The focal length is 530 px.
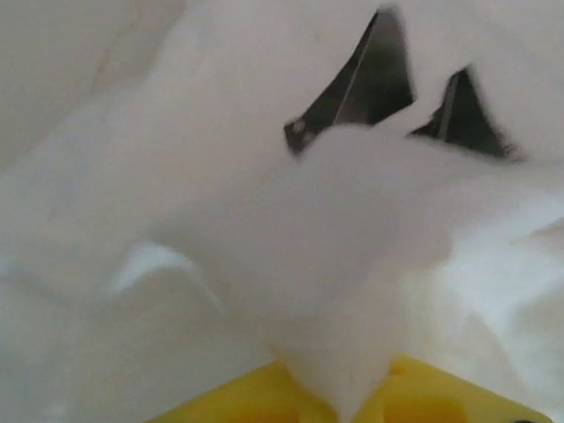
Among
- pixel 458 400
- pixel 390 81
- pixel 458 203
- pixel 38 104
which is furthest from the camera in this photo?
pixel 38 104

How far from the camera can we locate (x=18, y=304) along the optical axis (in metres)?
0.17

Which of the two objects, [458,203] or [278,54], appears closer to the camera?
[458,203]

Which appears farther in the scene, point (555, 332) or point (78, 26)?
point (78, 26)

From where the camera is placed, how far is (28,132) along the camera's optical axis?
0.609ft

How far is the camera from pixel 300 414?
0.07 m

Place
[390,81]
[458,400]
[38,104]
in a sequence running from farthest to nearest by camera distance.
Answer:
[38,104], [390,81], [458,400]

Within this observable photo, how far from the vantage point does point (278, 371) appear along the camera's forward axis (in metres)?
0.08

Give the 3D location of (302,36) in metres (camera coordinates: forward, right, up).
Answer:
(0.173, 0.007, 0.058)

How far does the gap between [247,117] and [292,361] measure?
104 mm

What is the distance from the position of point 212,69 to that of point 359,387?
0.13 metres

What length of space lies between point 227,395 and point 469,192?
6.1 cm

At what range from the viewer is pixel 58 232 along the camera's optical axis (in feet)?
0.56

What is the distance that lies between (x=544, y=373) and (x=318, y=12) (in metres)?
0.13

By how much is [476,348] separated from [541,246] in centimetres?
2.6

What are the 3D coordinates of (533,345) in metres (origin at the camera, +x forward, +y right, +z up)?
(0.111, 0.055, -0.029)

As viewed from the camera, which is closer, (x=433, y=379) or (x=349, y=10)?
(x=433, y=379)

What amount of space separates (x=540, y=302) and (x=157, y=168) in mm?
119

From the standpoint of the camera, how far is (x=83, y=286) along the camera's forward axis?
0.17 meters

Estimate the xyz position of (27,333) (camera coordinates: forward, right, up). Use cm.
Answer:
(16.9, -7.6, -3.6)

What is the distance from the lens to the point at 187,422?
69mm

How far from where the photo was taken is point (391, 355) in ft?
0.27

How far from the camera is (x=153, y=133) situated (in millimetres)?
174
